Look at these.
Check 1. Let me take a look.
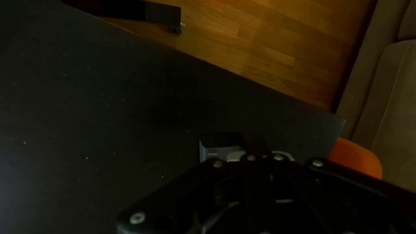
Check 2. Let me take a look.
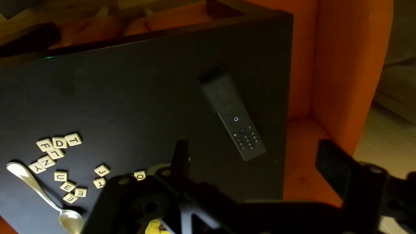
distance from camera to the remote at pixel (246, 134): 41.0 centimetres.
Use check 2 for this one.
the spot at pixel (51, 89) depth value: 33.8 centimetres.
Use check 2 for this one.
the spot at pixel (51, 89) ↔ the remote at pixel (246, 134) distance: 30.3 centimetres.
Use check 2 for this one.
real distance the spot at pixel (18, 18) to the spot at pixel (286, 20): 121.2 centimetres.
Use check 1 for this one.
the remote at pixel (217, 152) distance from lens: 23.1 centimetres.
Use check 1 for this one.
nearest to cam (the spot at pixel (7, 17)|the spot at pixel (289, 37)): The spot at pixel (7, 17).
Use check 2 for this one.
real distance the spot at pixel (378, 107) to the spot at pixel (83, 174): 123.6 centimetres.
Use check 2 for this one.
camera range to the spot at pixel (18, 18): 104.5 centimetres.
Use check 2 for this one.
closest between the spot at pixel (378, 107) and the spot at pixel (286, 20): The spot at pixel (286, 20).
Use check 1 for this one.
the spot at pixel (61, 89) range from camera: 20.7 centimetres.
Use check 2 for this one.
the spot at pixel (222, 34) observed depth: 34.4 centimetres.
